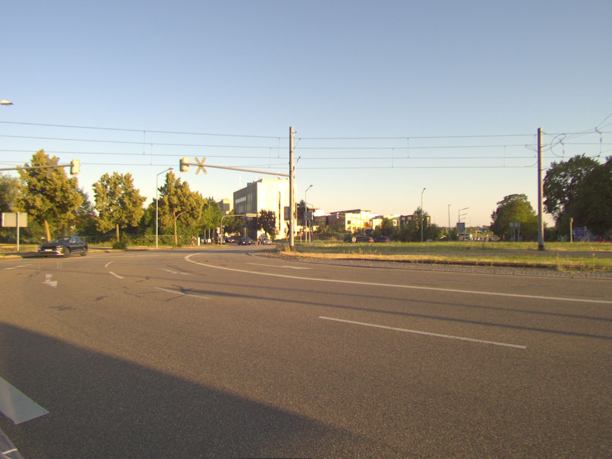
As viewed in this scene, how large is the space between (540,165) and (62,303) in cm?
3065

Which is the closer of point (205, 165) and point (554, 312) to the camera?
point (554, 312)

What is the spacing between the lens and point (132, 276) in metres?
13.5

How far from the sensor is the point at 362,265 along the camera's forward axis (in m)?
16.5

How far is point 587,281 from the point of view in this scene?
37.6ft

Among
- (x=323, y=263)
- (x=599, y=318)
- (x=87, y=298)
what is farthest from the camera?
(x=323, y=263)

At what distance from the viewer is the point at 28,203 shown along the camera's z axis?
32948mm

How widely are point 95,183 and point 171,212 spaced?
11.7 metres

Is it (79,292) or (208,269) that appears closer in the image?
(79,292)

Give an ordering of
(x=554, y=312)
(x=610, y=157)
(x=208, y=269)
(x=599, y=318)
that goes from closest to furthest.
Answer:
(x=599, y=318) → (x=554, y=312) → (x=208, y=269) → (x=610, y=157)

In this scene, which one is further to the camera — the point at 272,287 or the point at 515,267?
the point at 515,267

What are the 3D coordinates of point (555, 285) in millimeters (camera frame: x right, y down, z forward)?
(6518, 1435, 10481)

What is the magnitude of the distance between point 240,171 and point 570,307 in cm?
2133

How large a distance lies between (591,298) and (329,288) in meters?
5.71

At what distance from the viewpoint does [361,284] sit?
11.1m

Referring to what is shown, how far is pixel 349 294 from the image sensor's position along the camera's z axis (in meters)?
9.31

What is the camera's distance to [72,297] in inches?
362

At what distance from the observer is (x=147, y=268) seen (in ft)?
56.4

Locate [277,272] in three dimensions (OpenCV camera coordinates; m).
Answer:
(-1.10, 1.59, 14.60)

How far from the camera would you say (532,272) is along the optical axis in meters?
13.2

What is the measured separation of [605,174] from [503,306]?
8190 cm

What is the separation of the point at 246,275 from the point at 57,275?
782 centimetres

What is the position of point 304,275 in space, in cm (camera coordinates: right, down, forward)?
(-6, 157, 1347)
